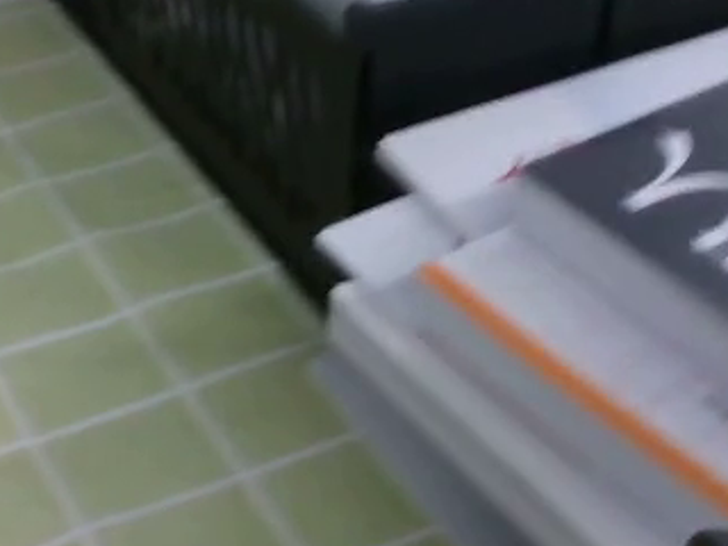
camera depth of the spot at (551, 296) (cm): 31
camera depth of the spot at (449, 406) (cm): 31
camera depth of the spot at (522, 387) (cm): 30
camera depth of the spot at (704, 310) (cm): 29
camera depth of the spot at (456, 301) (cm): 31
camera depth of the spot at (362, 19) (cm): 36
